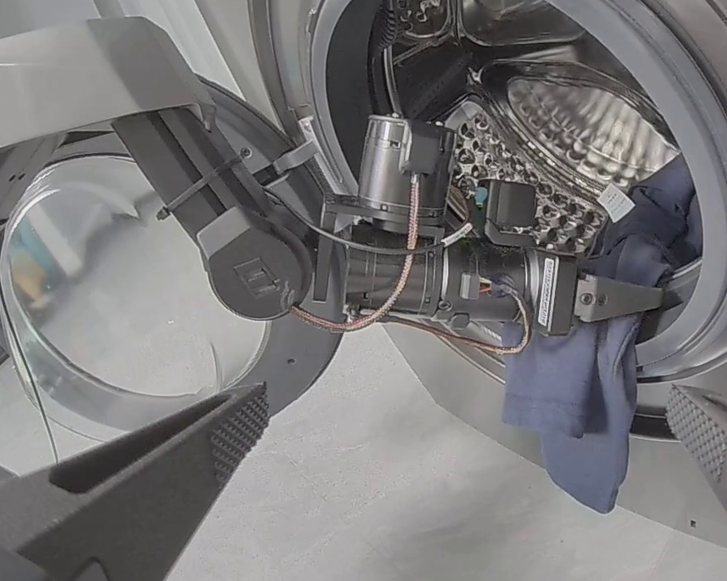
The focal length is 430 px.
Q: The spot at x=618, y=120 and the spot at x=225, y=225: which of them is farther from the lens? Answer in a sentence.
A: The spot at x=618, y=120 is further away.
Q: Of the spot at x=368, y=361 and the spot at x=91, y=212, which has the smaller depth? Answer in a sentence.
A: The spot at x=91, y=212 sits closer.
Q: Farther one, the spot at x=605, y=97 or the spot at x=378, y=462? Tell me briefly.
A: The spot at x=378, y=462, by depth.
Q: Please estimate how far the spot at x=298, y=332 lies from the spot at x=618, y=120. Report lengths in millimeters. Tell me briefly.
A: Close to 443 mm.
